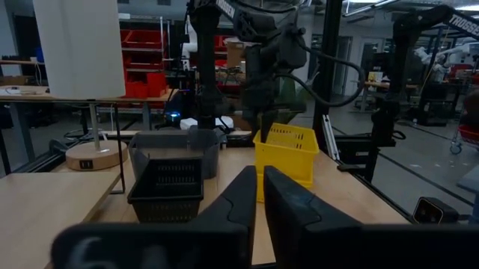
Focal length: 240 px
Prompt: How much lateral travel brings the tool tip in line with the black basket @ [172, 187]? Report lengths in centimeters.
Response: left by 15.3

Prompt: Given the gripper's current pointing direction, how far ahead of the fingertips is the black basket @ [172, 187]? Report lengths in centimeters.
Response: 33.5

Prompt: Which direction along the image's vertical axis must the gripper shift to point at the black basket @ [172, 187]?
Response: down

